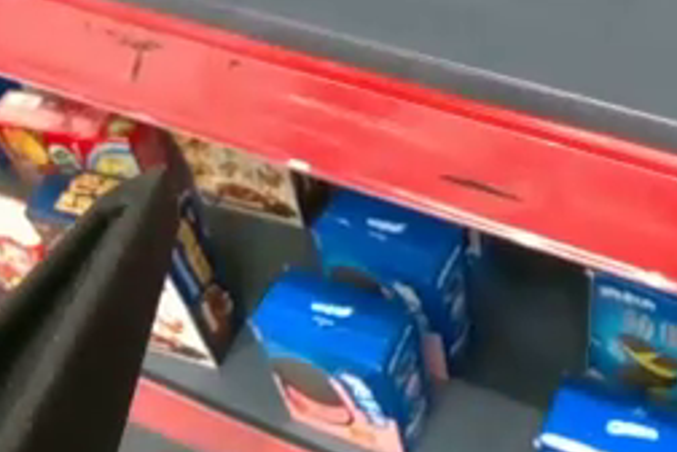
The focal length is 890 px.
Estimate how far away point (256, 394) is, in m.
0.643
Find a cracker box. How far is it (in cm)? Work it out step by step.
Pixel: (339, 337)
Endpoints: (254, 325), (426, 394)
Size in pixels = sqrt((426 - 254)**2 + (394 - 325)**2) = 185 px
Actual size ~ 12.1 cm
Depth = focal length * actual size / size in pixels = 890 * 12.1 / 185 = 58.2 cm
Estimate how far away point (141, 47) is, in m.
0.305
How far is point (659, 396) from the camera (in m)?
0.599
